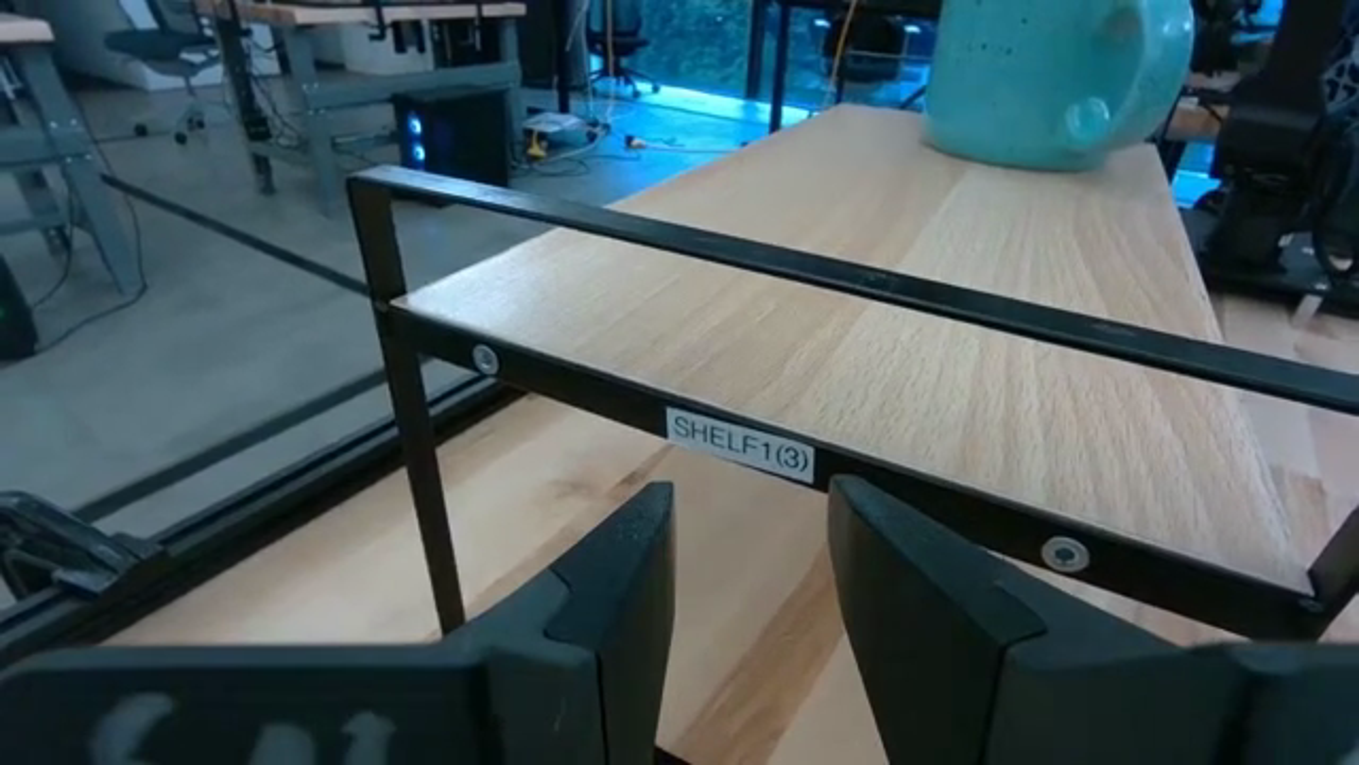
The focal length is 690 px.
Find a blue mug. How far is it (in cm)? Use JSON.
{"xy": [1058, 73], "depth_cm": 30.8}
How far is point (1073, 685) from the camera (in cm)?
4.9
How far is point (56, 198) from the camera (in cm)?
228.4
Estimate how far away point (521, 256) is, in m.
0.201
